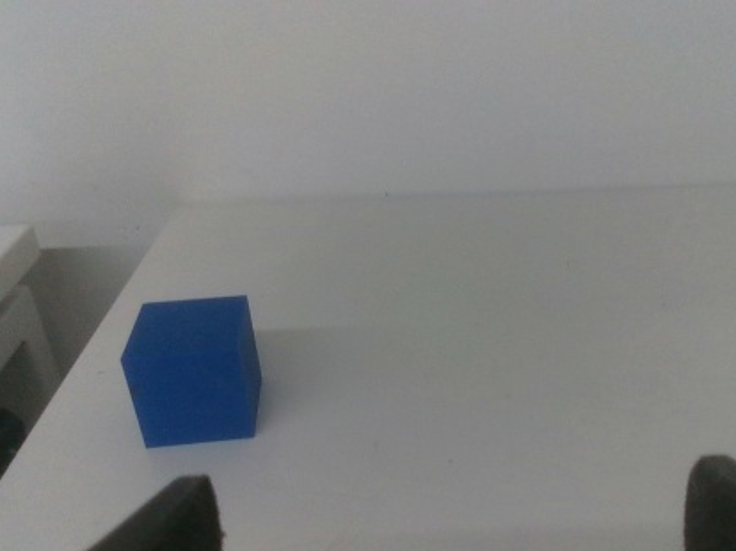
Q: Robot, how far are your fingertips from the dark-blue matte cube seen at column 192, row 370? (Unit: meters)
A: About 0.272 meters
